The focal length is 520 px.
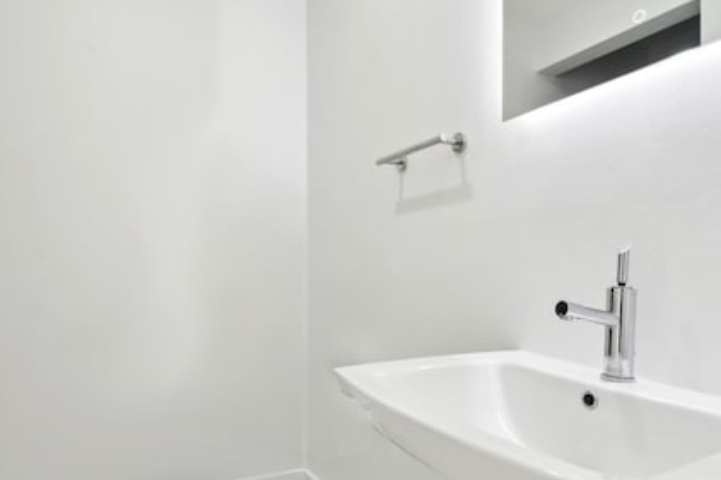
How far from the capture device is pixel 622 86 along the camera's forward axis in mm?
1029

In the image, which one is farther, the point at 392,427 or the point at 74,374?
the point at 74,374

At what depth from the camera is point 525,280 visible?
118 centimetres

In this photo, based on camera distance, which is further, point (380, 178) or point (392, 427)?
point (380, 178)

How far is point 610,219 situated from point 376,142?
2.86 ft

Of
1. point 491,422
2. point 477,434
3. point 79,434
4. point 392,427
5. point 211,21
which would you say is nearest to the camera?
point 477,434

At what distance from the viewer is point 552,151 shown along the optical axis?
3.78 feet

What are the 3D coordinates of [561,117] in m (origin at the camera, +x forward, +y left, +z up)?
(1.14, -0.41, 0.25)

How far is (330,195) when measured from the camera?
201cm

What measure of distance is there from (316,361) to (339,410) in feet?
0.85

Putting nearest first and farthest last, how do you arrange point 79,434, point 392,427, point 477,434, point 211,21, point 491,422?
point 477,434 < point 392,427 < point 491,422 < point 79,434 < point 211,21

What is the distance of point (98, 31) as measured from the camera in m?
1.82

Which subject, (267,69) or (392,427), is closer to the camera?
(392,427)

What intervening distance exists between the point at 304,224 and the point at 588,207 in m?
1.31

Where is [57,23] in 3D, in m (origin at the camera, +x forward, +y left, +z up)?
(1.76, 1.05, 0.75)

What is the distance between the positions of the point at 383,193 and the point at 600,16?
2.53 ft

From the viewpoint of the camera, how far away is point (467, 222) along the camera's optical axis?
1354 millimetres

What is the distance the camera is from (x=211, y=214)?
6.54 ft

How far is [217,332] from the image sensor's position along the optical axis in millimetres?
1980

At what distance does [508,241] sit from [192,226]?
1226 millimetres

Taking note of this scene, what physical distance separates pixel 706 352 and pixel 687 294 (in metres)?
0.09

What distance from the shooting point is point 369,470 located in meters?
1.67

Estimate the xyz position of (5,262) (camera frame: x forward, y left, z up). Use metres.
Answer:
(1.63, 1.19, -0.07)
